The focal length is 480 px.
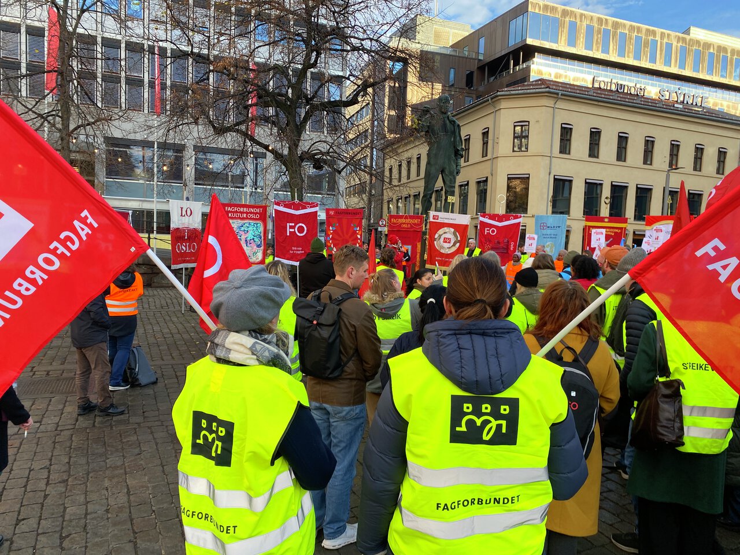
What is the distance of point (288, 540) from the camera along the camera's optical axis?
1.76 m

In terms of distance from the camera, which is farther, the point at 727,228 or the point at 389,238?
the point at 389,238

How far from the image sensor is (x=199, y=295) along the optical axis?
398 cm

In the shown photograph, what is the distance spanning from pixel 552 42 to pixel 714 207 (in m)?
49.2

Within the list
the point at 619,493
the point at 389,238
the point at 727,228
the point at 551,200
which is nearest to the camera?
the point at 727,228

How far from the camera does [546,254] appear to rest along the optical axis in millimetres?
5523

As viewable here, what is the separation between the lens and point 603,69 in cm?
4472

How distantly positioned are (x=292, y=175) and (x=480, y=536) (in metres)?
10.6

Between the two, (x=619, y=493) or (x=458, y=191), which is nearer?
(x=619, y=493)

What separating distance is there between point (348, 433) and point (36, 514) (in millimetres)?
2429

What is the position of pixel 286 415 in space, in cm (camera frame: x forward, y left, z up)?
(167, 29, -48)

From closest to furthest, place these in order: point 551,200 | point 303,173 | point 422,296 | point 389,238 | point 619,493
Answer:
point 422,296, point 619,493, point 389,238, point 303,173, point 551,200

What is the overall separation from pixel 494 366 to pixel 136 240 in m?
1.51

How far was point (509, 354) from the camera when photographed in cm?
159

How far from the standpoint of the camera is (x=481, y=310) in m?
1.70

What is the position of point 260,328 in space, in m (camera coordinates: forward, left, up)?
(1.85, 0.42, -0.20)

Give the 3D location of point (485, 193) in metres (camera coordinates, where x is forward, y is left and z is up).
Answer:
(34.94, -8.39, 6.12)

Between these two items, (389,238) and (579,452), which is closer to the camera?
(579,452)

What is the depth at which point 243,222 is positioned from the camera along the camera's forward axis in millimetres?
9031

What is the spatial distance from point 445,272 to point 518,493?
886cm

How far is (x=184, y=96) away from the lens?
11586 mm

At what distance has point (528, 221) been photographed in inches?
1257

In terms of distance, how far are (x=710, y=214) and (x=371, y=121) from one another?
12136 mm
